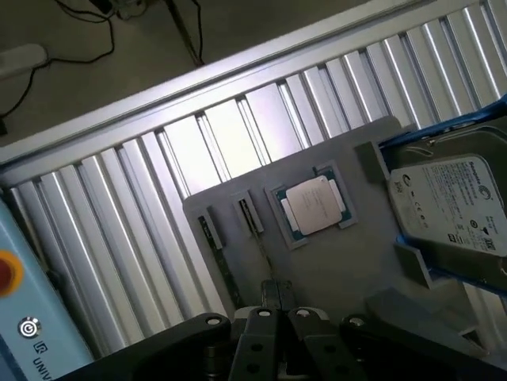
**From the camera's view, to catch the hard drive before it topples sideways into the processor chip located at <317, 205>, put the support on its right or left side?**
left

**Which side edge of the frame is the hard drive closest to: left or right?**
right

